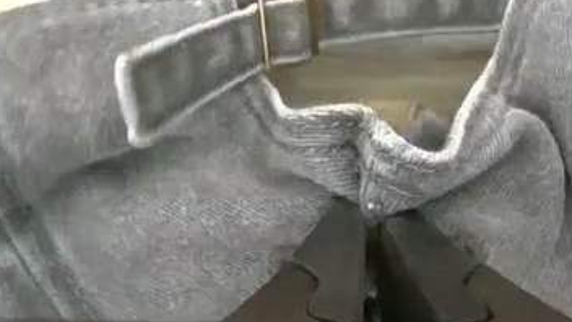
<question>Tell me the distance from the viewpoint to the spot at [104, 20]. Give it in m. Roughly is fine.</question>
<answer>0.12m</answer>
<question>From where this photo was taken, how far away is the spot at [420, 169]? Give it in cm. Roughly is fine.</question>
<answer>10cm</answer>
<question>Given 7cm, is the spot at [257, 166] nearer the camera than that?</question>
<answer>no</answer>
